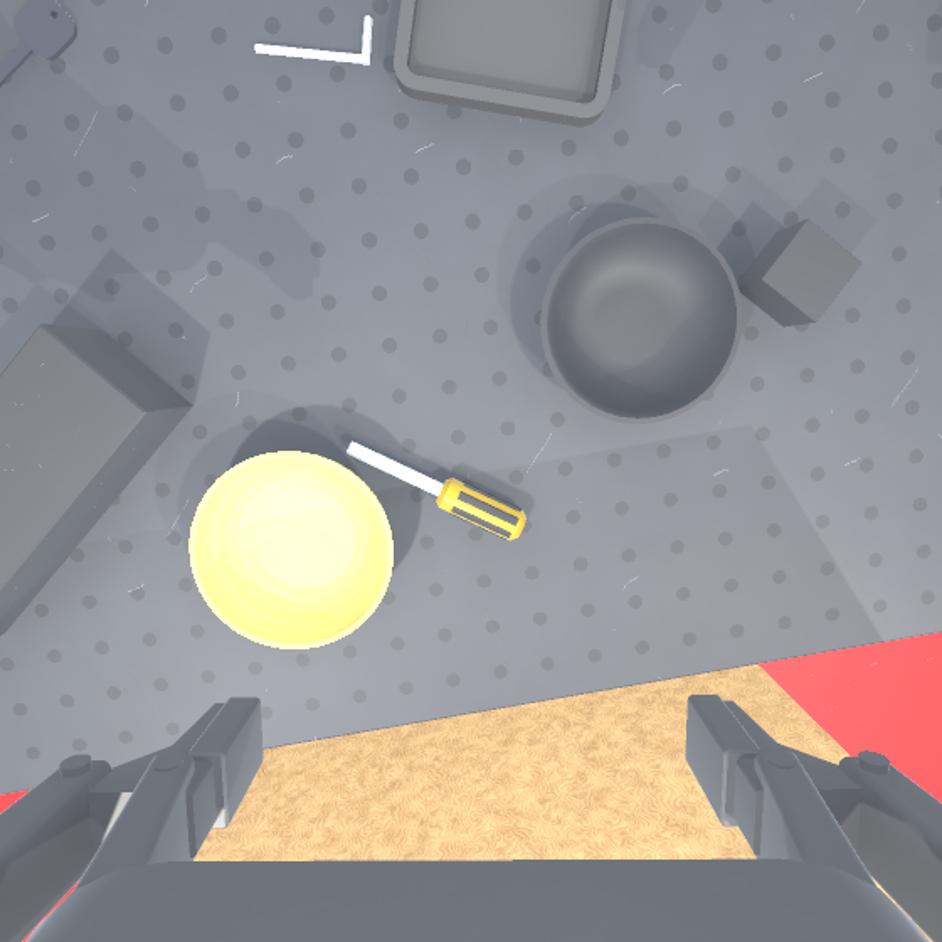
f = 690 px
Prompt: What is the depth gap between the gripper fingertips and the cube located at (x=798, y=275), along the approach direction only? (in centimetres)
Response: 23.5 centimetres.

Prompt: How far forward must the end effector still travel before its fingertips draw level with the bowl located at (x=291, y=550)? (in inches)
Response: 10.4 inches.

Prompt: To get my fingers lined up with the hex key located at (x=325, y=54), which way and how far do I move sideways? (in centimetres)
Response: 7.9 centimetres left.

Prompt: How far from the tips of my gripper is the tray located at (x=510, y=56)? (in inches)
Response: 14.2 inches.

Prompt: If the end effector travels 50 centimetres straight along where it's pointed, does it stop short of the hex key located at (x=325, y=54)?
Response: Nope.

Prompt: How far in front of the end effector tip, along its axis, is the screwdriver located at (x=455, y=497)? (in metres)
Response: 0.251 metres.

